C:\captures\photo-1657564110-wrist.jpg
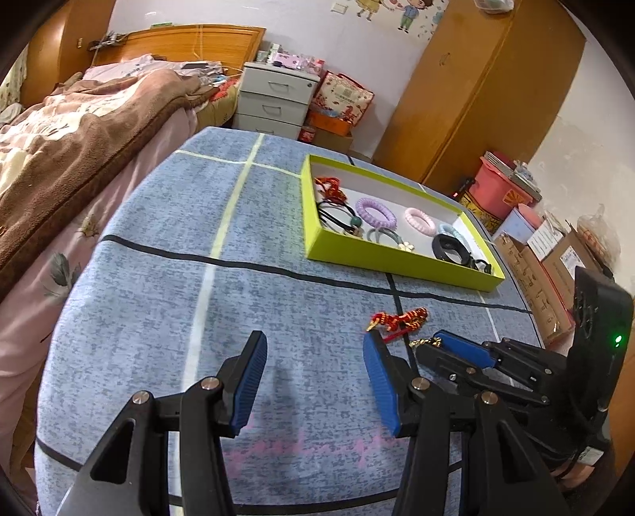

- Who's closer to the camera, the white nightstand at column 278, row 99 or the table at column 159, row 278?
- the table
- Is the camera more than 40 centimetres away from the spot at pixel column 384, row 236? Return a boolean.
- false
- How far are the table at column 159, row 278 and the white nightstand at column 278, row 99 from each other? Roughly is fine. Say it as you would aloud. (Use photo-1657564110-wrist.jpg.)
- one hundred twenty-six centimetres
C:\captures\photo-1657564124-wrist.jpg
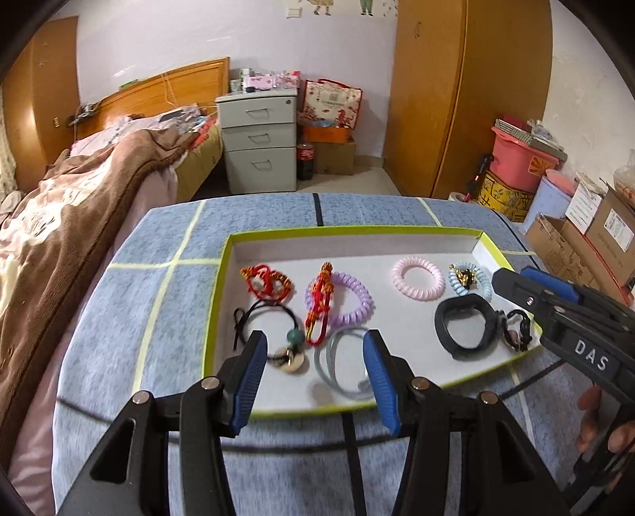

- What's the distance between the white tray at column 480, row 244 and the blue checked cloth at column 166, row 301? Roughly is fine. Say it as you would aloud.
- thirty-four centimetres
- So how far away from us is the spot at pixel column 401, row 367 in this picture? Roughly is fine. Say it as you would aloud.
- nine centimetres
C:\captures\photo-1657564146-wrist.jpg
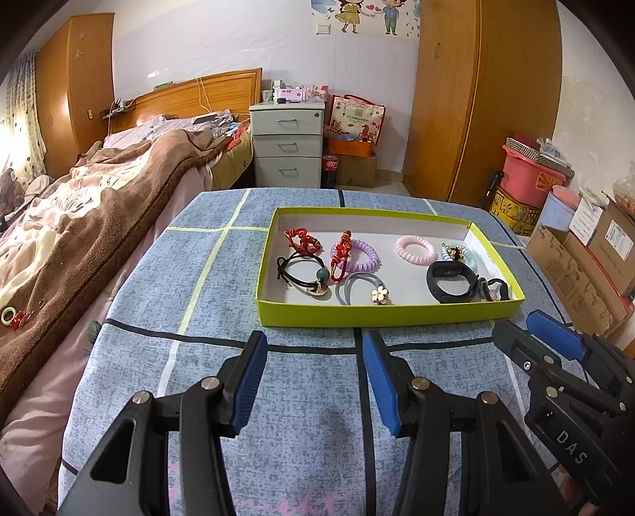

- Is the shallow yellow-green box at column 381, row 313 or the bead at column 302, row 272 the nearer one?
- the shallow yellow-green box
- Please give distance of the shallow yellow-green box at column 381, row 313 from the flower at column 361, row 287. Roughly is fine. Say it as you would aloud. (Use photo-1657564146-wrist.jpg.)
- five centimetres
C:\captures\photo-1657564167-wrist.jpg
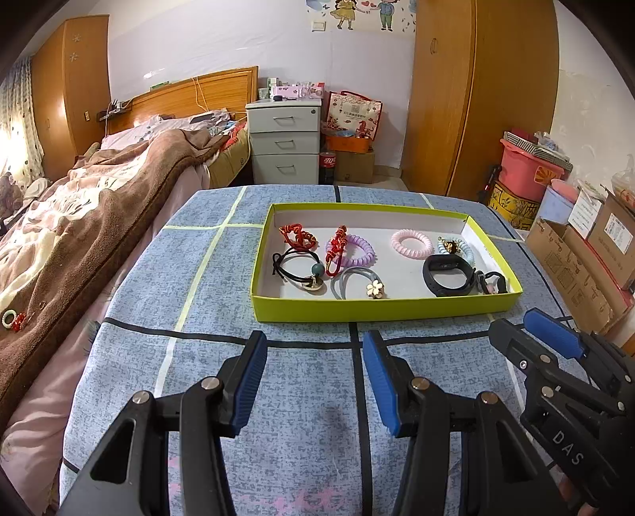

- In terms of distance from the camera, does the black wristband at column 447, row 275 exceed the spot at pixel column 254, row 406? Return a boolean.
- true
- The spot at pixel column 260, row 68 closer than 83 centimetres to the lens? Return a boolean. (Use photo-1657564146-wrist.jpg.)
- false
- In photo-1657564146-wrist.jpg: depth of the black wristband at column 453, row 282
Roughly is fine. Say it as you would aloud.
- twenty-five centimetres
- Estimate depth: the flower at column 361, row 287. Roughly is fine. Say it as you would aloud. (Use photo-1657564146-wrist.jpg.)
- twenty-four centimetres
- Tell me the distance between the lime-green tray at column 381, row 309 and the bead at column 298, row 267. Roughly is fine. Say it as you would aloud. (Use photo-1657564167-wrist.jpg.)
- ten centimetres
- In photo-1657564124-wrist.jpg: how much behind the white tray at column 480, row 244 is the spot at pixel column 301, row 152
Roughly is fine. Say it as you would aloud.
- one hundred four centimetres
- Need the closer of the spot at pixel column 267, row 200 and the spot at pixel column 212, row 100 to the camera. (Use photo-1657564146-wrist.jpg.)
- the spot at pixel column 267, row 200
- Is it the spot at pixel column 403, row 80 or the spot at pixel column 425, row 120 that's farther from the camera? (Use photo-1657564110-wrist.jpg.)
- the spot at pixel column 403, row 80
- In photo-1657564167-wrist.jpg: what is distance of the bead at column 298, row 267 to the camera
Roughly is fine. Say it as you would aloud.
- twenty-five centimetres
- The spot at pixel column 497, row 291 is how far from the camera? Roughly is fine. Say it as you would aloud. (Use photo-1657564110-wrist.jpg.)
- twenty-nine centimetres
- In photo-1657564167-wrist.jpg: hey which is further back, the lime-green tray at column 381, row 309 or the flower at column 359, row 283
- the flower
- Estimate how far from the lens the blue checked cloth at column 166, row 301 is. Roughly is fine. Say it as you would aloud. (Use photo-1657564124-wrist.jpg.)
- nineteen centimetres
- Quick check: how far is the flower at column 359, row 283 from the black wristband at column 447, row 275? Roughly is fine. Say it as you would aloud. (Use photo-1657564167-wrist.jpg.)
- eleven centimetres
